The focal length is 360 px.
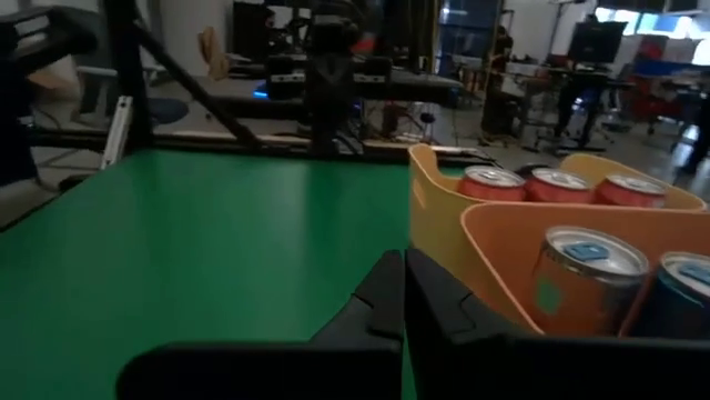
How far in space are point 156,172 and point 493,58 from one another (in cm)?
458.7

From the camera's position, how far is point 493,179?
13.61 inches

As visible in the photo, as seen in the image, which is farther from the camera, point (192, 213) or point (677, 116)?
point (677, 116)

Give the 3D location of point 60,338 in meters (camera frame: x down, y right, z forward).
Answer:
(0.109, -0.236, 0.283)

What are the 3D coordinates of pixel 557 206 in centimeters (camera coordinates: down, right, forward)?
(0.5, 16.7, 30.0)

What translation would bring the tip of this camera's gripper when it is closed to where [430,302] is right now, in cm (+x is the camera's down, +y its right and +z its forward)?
(0.2, 0.4, -3.8)

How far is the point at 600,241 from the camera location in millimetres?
220

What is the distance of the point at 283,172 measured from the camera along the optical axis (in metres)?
0.67

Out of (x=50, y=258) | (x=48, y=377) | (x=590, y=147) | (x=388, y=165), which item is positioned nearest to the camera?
(x=48, y=377)

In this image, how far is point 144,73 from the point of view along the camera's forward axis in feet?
2.22

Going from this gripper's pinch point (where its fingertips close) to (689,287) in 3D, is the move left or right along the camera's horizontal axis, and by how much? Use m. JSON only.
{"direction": "right", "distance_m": 0.160}

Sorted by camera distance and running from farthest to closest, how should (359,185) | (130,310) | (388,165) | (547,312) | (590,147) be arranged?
(590,147), (388,165), (359,185), (130,310), (547,312)

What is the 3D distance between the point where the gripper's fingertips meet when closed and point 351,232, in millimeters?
375

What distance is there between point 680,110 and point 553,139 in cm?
141.0

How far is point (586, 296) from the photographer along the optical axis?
0.650ft

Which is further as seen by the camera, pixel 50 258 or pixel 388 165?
pixel 388 165

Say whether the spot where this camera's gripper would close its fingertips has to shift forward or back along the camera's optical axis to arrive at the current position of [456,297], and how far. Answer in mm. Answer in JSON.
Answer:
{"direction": "back", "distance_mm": 36}

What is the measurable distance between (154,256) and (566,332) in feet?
1.29

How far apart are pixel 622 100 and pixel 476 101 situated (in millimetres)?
1694

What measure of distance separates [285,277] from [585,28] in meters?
4.49

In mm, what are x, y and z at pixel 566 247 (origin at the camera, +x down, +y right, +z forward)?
(27, 122, 210)

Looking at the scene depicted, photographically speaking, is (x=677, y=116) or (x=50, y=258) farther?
(x=677, y=116)

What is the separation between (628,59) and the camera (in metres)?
4.20

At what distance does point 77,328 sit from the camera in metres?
0.29

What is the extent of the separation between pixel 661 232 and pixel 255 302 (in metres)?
0.37

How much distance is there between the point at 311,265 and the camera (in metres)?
0.41

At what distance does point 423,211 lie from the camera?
36.8cm
